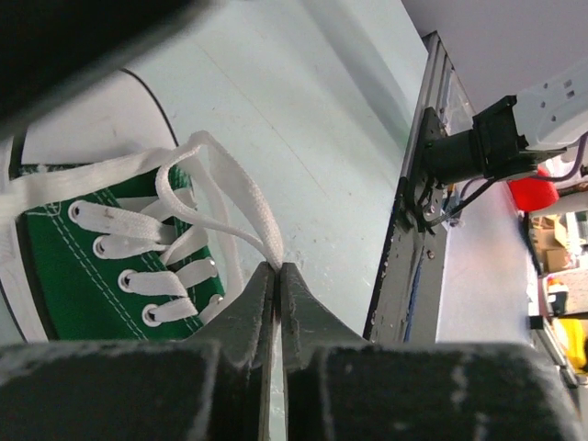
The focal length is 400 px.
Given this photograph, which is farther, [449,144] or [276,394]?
[449,144]

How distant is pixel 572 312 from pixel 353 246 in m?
4.348

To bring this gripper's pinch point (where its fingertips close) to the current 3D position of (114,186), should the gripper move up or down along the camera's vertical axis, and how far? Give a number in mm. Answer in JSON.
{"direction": "up", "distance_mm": 33}

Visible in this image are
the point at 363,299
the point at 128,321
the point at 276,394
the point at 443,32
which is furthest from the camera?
the point at 443,32

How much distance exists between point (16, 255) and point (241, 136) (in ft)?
0.572

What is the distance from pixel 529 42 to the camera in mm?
676

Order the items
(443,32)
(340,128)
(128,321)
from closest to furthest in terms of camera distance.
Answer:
(128,321)
(340,128)
(443,32)

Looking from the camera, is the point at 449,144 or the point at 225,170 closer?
the point at 225,170

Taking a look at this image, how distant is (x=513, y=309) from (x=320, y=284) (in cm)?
55.7

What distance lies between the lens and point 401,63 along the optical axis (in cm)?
56.4

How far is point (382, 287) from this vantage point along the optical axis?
1.298ft

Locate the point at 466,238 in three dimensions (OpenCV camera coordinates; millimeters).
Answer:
(262, 27, 607)

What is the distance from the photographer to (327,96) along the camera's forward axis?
39.5 cm

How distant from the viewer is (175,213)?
168 millimetres

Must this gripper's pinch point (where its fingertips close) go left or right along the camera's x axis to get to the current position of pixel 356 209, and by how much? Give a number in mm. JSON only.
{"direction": "right", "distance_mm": 67}

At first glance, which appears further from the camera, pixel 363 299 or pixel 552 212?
pixel 552 212

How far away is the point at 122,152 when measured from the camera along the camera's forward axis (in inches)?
6.85

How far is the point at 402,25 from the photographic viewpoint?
600 mm

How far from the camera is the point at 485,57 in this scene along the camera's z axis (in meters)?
0.715

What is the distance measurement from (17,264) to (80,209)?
0.031 m

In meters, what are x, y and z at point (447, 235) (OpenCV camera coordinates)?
(0.213, 0.021, 0.551)

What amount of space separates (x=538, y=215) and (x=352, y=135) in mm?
754

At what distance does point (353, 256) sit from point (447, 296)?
0.205 meters

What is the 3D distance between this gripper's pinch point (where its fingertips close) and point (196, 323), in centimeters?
5.0

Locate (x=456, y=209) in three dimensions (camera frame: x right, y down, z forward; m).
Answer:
(0.194, -0.014, 0.477)

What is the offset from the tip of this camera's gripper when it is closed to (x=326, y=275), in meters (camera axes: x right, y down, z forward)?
(0.034, 0.028, 0.186)

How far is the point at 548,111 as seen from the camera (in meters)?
0.394
